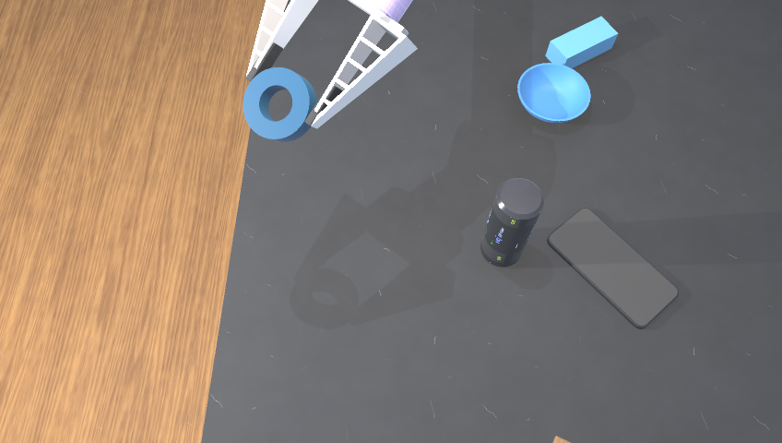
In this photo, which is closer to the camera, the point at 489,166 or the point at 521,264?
the point at 521,264

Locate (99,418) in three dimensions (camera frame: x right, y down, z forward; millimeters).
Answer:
(-568, 383, 1367)

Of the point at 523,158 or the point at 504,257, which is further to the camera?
the point at 523,158

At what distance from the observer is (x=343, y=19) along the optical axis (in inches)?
42.03

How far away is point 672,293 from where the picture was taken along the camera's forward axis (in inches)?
33.90

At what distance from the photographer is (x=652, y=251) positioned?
89.7 centimetres

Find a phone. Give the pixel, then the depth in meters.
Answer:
(612, 268), 0.875 meters

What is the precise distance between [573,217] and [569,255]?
55 mm

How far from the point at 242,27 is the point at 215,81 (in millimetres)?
190

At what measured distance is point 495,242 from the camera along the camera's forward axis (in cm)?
82.9

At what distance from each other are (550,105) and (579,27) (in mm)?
136

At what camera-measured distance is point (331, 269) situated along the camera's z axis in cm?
87.2

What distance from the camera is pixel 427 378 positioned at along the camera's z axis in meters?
0.81

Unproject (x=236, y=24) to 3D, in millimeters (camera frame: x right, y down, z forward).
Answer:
(-408, -520, 1855)

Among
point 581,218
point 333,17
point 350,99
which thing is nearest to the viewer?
point 350,99

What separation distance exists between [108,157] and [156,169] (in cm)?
12.1

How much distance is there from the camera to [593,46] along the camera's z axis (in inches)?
40.07

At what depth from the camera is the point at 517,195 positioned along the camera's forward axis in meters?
0.77

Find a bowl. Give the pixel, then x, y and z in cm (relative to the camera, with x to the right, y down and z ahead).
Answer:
[553,92], at (23.4, -18.5, 100.8)
